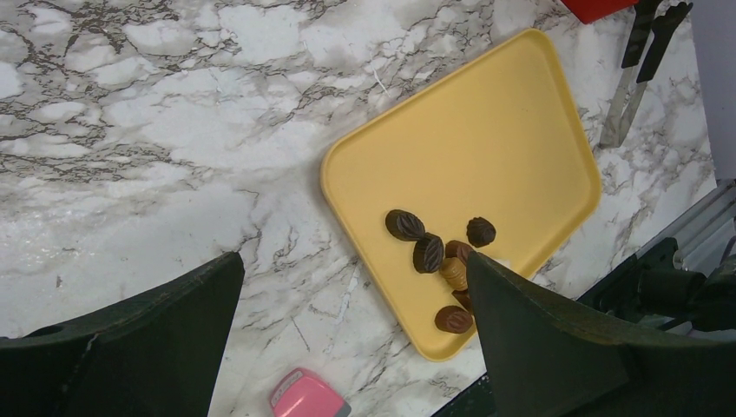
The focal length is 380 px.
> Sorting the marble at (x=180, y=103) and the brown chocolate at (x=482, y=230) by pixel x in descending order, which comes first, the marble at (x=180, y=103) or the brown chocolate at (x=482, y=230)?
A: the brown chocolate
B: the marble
A
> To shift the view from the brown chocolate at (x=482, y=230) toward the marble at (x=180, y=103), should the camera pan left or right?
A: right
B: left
B
